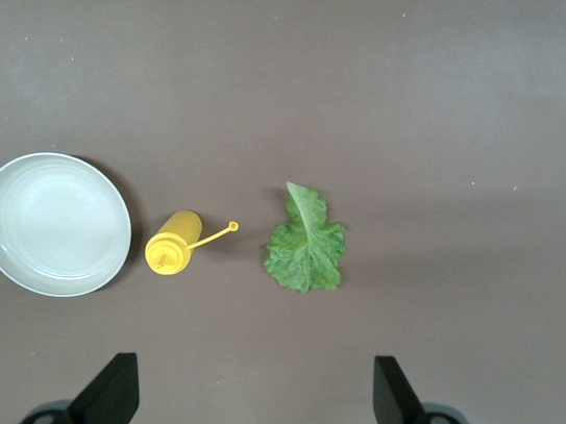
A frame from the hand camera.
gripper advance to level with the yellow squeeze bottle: 25.9 cm
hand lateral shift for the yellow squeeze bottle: left: 10.8 cm
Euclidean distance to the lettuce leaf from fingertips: 40.1 cm
